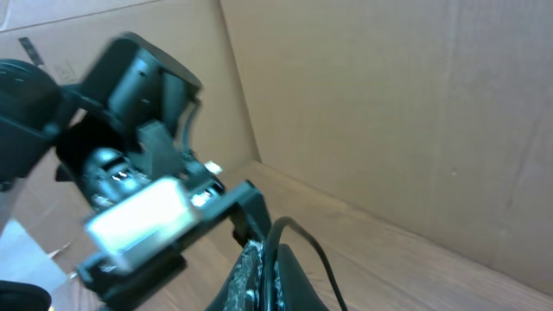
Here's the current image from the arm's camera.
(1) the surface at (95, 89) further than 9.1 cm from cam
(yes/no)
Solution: yes
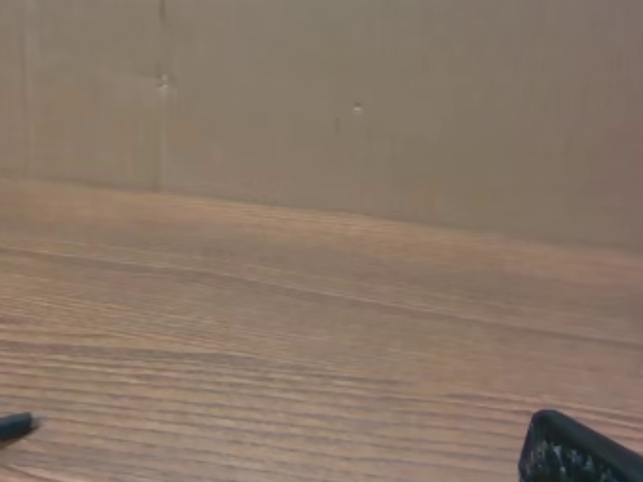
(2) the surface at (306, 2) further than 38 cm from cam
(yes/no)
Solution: yes
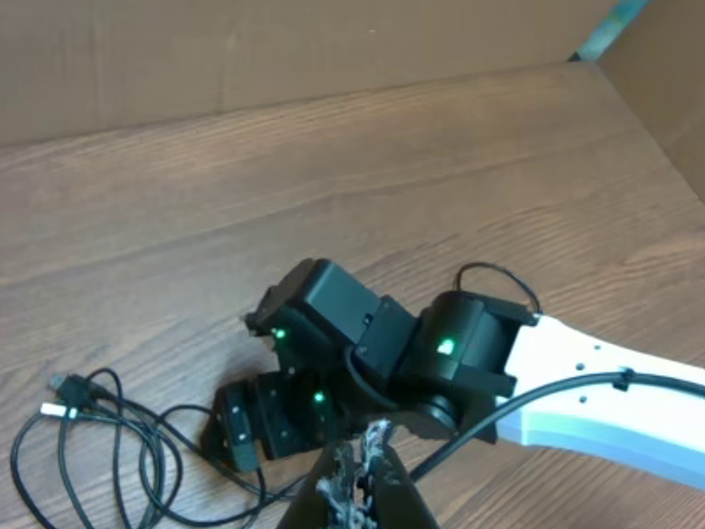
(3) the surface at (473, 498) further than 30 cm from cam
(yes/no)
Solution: yes
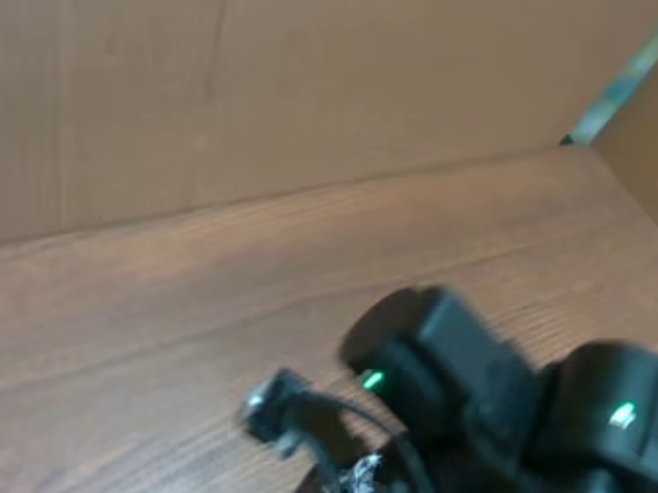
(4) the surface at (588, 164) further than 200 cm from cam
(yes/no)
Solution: no
